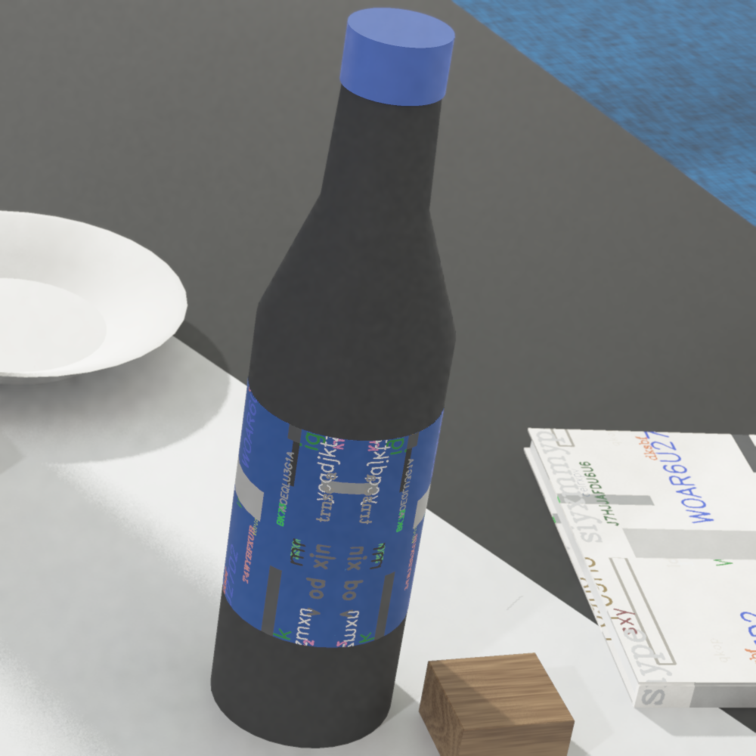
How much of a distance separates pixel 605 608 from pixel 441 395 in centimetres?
15.1

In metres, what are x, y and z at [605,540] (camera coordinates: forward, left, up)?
(0.786, -0.084, -0.060)

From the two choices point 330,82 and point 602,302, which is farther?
point 330,82

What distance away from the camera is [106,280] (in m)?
0.910

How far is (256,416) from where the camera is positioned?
0.632 m

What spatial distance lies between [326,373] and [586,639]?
18.8cm

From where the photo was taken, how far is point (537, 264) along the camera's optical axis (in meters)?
1.007

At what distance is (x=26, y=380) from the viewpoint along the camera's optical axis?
83.8 cm

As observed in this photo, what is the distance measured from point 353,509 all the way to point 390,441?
0.082 feet

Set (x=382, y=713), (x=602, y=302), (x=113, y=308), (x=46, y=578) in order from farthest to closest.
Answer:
(x=602, y=302), (x=113, y=308), (x=46, y=578), (x=382, y=713)

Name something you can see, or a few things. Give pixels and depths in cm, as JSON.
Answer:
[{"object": "block", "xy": [494, 707], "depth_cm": 67.1}]

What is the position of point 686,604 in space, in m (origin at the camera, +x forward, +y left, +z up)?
(0.757, -0.110, -0.081)

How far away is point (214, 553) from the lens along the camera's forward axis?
0.761 m

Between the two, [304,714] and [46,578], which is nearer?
[304,714]

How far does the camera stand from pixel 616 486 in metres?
0.821

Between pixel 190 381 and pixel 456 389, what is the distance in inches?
4.42

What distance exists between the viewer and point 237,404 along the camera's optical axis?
85.5cm

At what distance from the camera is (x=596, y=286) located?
39.20 inches
